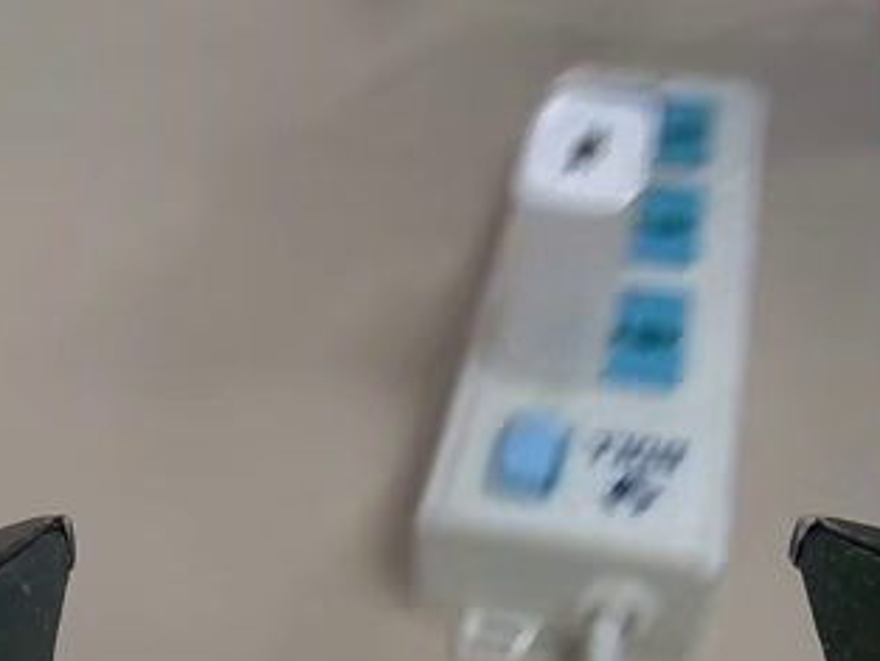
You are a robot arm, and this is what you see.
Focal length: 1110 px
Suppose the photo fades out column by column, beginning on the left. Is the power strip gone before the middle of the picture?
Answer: No.
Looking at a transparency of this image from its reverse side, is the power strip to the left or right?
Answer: Left.
